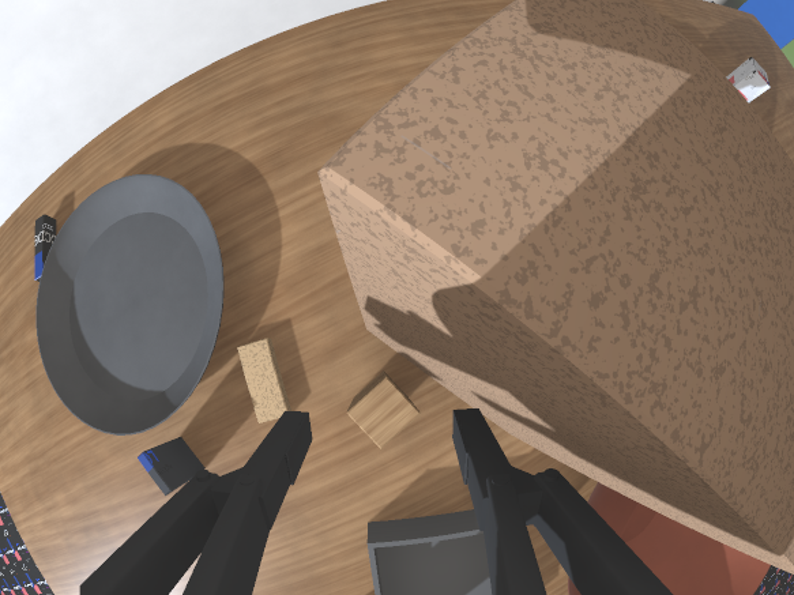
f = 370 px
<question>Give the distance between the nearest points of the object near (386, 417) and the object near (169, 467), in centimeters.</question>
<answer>13.8</answer>
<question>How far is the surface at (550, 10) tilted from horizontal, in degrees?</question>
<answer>0</answer>
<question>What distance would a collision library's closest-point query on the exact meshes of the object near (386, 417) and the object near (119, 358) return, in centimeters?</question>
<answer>10.3</answer>
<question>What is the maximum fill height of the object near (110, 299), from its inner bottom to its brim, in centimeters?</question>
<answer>2.7</answer>
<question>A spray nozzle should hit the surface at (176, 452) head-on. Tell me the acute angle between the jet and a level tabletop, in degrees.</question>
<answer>0</answer>
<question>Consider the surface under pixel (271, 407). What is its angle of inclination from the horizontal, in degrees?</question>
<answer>0</answer>
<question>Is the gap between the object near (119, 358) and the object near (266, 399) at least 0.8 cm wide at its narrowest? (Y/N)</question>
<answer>Y.</answer>
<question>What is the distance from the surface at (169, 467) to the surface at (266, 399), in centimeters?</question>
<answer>9.0</answer>
